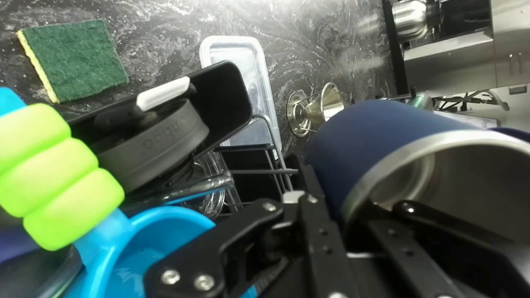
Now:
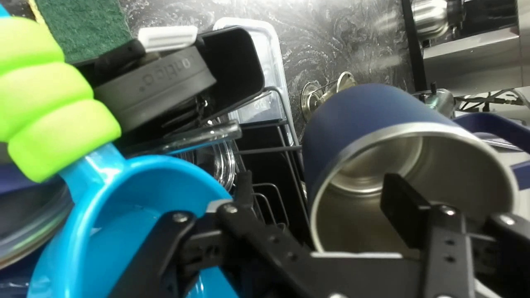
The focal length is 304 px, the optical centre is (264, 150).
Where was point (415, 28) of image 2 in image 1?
[396, 31]
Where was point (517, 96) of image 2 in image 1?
[492, 96]
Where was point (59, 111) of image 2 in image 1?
[71, 189]
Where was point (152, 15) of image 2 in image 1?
[140, 38]
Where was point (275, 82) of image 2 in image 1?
[262, 96]
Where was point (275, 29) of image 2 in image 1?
[260, 43]
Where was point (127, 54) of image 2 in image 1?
[127, 117]
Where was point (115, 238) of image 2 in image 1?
[118, 281]
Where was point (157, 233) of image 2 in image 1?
on the gripper
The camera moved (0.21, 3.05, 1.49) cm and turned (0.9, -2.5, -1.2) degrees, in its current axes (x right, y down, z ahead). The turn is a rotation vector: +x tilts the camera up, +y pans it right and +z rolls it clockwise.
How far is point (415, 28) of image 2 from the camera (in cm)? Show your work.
In image 1: (396, 31)
Lens distortion: small
Corrected for the turn = (396, 31) rotated by (-0.9, 2.5, 1.2) degrees = (414, 37)
Parallax in y = 37 - 28 = 9 px, too small to triangulate
Depth ~ 127.7 cm
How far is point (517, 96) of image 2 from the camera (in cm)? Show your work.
In image 1: (492, 96)
Lens distortion: small
Corrected for the turn = (492, 96) rotated by (-0.9, 2.5, 1.2) degrees = (514, 104)
Parallax in y = 104 - 96 = 8 px, too small to triangulate
Depth ~ 117.0 cm
